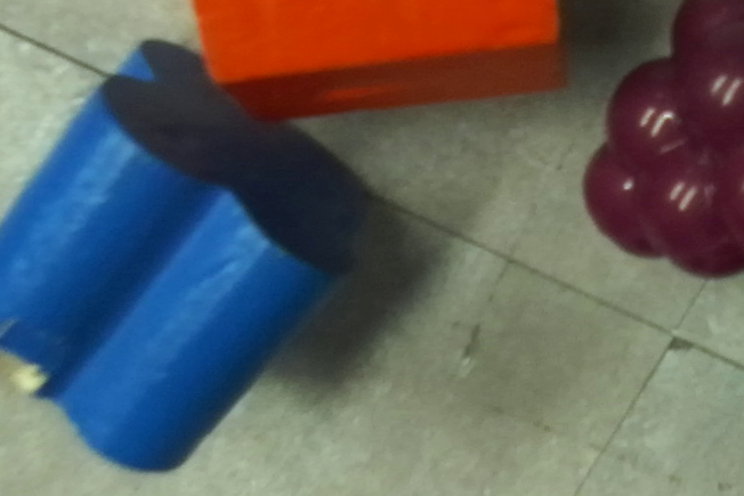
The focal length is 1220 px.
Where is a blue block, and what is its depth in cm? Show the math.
Position in the image: (163, 254)
Edges: (33, 176), (274, 351)
Span in the image = √((274 − 33)² + (351 − 176)²) = 298 px
Actual span ≈ 3.5 cm
Depth = focal length × actual span / span in the image = 1220 × 3.5 / 298 = 14.3 cm
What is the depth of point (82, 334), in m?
0.153
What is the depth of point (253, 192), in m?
0.151
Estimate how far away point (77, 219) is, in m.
0.145
